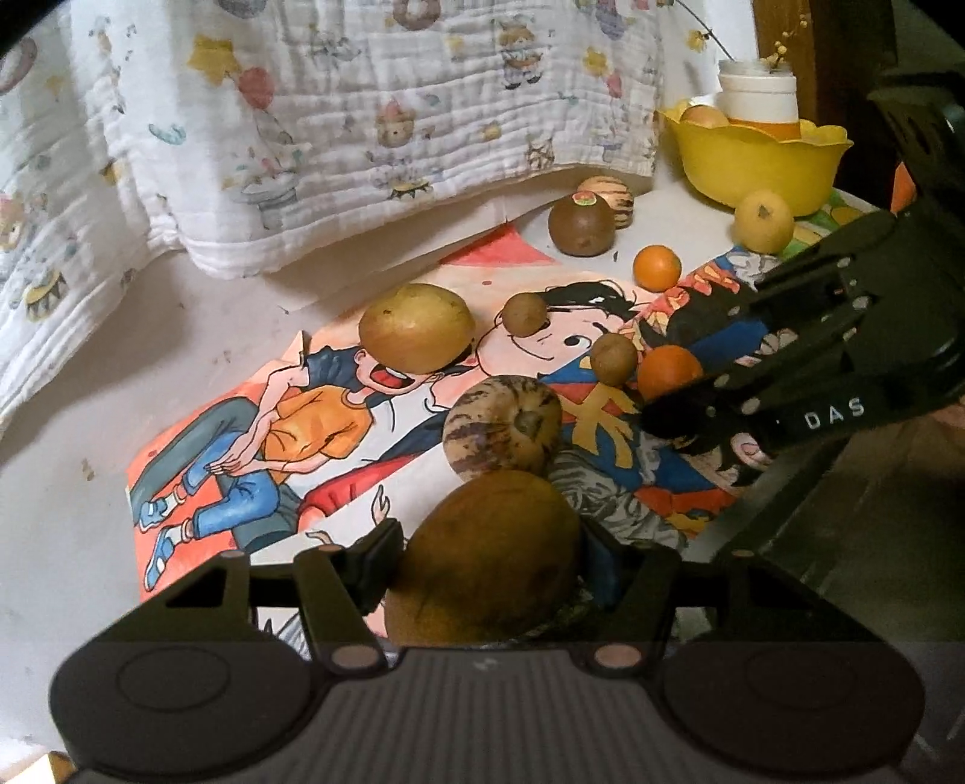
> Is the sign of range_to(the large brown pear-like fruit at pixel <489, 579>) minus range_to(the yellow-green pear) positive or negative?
Negative.
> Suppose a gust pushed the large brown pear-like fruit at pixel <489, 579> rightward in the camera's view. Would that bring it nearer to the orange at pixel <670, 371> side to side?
Yes.
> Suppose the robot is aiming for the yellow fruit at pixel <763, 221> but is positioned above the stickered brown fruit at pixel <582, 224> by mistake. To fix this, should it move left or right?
Right.
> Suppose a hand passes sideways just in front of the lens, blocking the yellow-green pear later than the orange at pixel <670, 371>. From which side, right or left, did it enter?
Right.
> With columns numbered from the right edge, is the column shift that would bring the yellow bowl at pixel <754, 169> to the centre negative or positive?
Positive.
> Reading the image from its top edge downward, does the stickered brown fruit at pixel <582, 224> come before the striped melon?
Yes.
